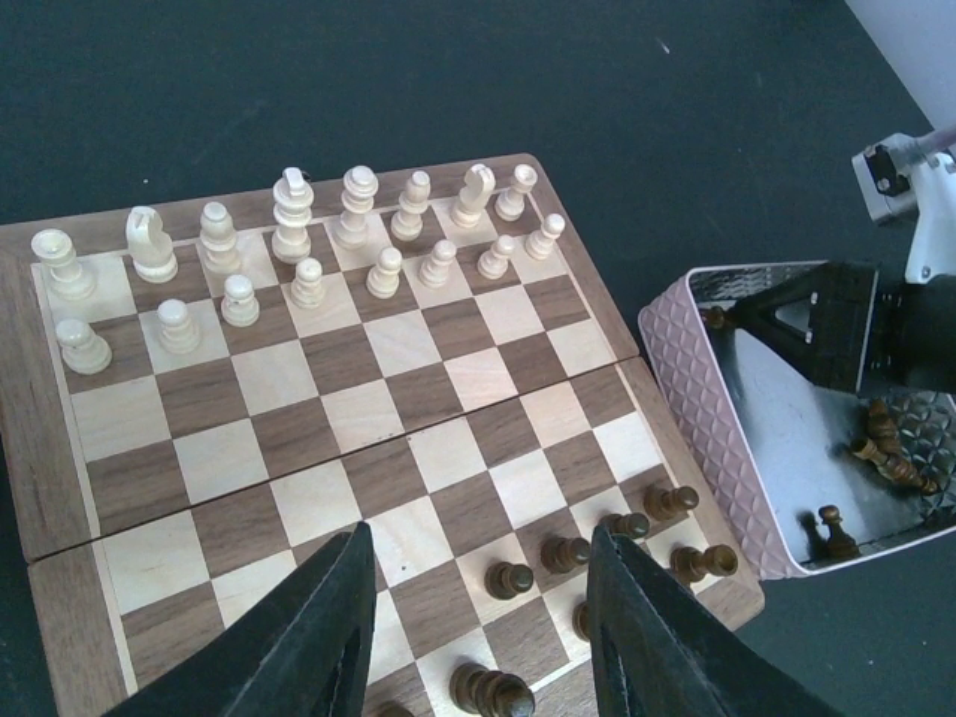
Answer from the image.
[request] how much sideways and how much vertical for the gripper to target the dark brown pawn near (505, 581)
Measure in cm.
[reply] 0.8 cm right, 11.0 cm down
[request] Depth of the dark brown pawn near (505, 581) from the viewer? Measure in cm.
[reply] 23.5 cm
